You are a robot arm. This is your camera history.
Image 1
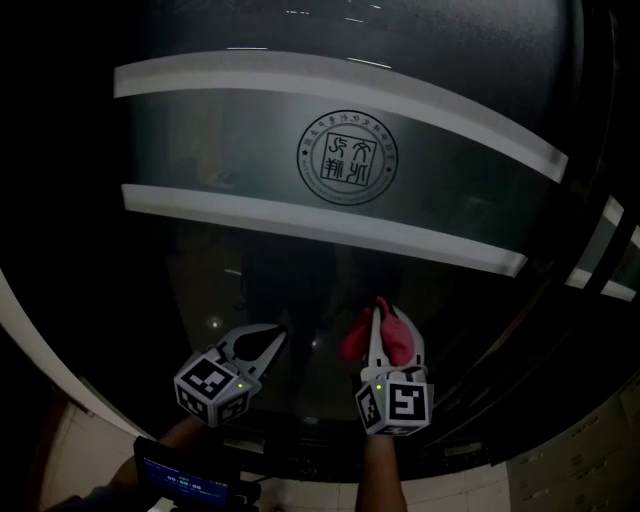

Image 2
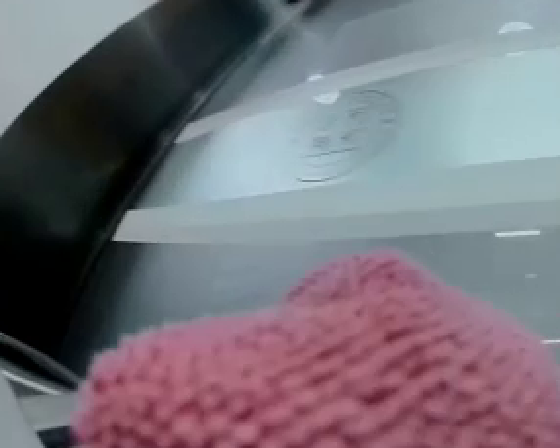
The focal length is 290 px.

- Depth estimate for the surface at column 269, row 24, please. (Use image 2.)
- The surface at column 269, row 24 sits about 808 millimetres away.
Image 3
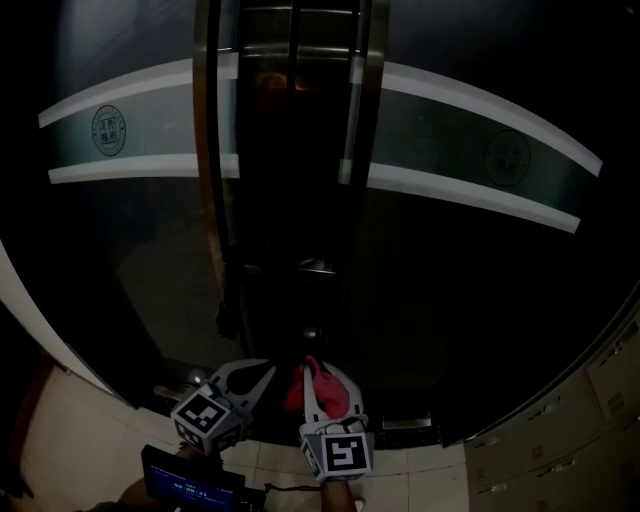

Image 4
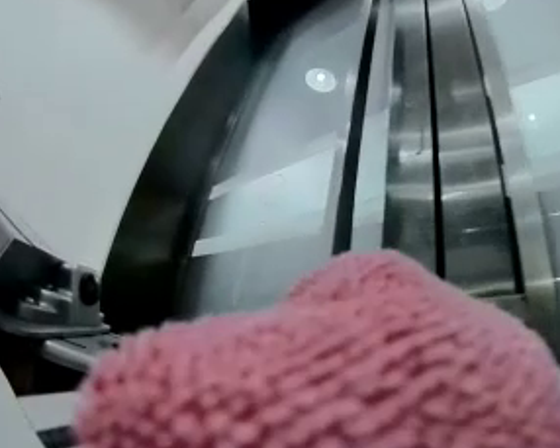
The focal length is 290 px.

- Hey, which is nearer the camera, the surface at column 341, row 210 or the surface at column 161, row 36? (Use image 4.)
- The surface at column 341, row 210, I think.
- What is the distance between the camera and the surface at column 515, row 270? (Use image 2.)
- 109 millimetres from the camera.
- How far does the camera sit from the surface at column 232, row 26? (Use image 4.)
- It's roughly 1307 millimetres from the lens.
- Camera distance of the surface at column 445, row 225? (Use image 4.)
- 341 millimetres from the camera.
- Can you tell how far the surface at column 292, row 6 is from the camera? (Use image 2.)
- Approximately 852 millimetres.
